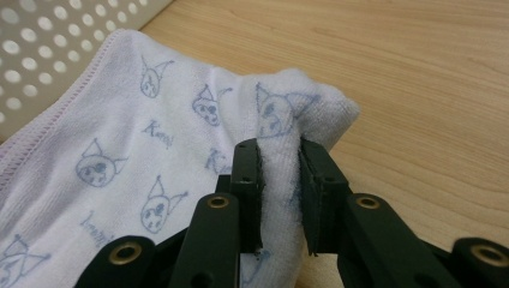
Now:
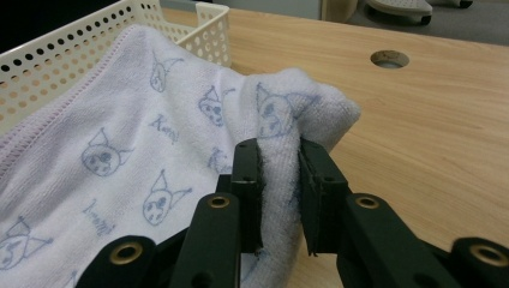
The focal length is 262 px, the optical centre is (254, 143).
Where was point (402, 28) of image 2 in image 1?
out of view
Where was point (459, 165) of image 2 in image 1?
[490, 65]
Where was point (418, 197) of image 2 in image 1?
[433, 108]
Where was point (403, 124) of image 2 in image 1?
[415, 23]
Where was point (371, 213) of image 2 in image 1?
on the gripper
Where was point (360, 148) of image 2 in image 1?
[358, 56]
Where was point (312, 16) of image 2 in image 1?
out of view
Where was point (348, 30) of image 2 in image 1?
out of view
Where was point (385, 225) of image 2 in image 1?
on the gripper
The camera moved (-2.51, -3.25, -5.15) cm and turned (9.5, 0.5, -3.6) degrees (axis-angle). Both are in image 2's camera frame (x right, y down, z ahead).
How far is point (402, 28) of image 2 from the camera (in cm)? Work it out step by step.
Same point in image 1: out of view, so can't triangulate
Estimated depth: about 153.1 cm
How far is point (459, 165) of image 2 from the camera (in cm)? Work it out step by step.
Same point in image 1: (490, 65)
Lens distortion: small
With the camera's turn undone = (490, 65) rotated by (-9.5, -0.5, 3.6) degrees = (482, 125)
Shift in y = 125 - 165 = -40 px
Pixels from centre = 125 - 143 = -18 px
Depth = (focal length * move down - pixels from centre * move ahead) / shift = (262 * (-3.25) - (-18) * (-5.15)) / (-40) = (-851.5 - 92.7) / (-40) = -944.2 / (-40) = 23.6 cm
